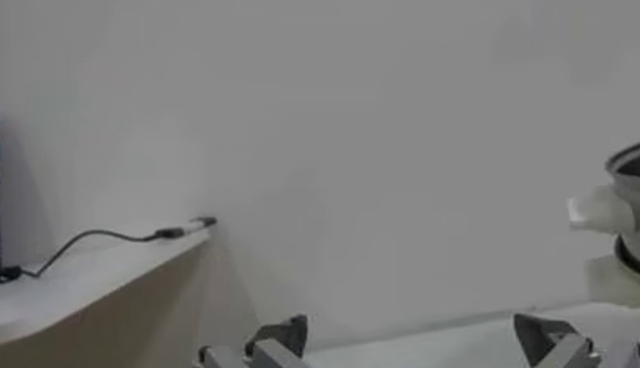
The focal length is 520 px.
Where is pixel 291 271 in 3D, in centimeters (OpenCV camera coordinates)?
(-3.8, 12.6, 75.0)

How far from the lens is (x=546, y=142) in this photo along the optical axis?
631mm

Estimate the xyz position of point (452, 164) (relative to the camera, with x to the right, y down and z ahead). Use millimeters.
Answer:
(175, -26, 667)

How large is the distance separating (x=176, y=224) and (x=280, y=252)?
0.160m

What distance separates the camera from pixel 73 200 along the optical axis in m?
0.823

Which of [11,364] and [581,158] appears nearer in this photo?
[581,158]

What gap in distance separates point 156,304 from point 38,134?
1.001ft

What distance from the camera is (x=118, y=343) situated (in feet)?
2.766

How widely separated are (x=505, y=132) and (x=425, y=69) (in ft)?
0.430

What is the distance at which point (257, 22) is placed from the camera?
2.328ft

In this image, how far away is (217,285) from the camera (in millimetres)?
784

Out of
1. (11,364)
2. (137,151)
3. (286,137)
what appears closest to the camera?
(286,137)

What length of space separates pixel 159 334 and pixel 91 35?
1.468 feet

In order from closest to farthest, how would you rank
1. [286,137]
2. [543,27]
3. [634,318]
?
[634,318], [543,27], [286,137]

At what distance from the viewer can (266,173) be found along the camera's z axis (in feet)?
2.420

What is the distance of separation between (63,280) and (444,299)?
46.5 centimetres

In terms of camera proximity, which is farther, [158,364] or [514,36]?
[158,364]

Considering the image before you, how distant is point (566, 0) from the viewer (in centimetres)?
60.1

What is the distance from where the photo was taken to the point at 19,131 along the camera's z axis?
829 millimetres

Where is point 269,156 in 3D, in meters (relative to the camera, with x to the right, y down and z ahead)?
(-0.067, -0.037, 0.732)

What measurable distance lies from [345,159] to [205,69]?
22.9 cm

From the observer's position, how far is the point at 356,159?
70.1 cm

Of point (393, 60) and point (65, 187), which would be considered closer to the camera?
point (393, 60)
